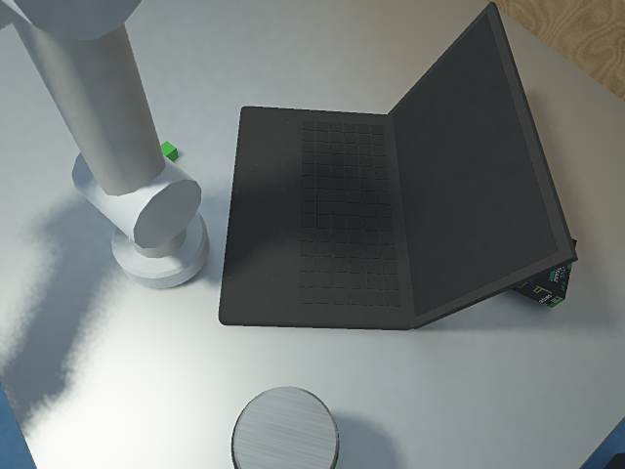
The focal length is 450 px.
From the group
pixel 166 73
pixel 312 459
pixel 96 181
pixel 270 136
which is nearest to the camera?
pixel 312 459

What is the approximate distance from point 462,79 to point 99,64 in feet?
1.25

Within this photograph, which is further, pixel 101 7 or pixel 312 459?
pixel 312 459

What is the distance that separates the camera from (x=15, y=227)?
516 millimetres

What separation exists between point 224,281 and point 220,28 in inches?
17.36

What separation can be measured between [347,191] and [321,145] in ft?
0.26

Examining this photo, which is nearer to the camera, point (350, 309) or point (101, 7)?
point (101, 7)

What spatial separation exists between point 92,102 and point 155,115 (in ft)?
1.14

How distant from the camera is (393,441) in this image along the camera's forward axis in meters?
0.44

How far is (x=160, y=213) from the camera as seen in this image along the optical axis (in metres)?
0.39

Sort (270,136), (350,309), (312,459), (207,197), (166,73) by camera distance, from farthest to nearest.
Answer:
1. (166,73)
2. (270,136)
3. (207,197)
4. (350,309)
5. (312,459)

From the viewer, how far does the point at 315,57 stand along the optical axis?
699 mm

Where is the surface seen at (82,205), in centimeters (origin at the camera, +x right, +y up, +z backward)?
(-27.4, 3.4, -53.6)

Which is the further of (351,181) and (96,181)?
(351,181)

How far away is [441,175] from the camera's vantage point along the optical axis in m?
0.49

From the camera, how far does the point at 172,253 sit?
47.6cm

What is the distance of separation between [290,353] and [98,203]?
9.29 inches

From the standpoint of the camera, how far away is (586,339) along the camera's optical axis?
505 mm

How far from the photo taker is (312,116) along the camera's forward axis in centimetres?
62.1

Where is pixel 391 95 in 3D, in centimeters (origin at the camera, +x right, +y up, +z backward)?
(11.7, 20.8, -67.1)

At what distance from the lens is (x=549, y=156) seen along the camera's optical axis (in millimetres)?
637

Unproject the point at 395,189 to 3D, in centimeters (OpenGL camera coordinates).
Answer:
(10.6, 5.8, -57.2)

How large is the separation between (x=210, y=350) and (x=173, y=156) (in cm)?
25.4
